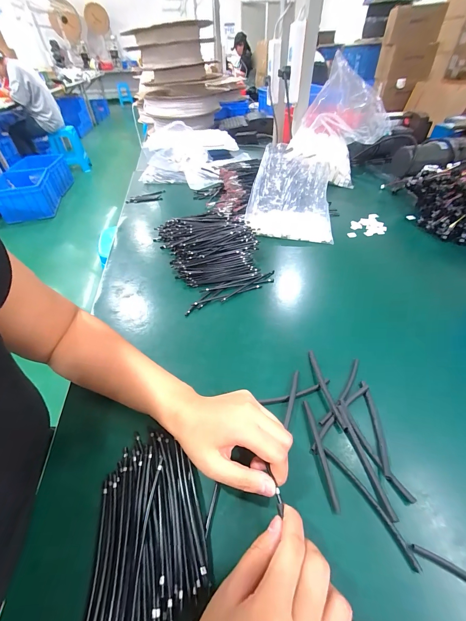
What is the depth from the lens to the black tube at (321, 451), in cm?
29.4
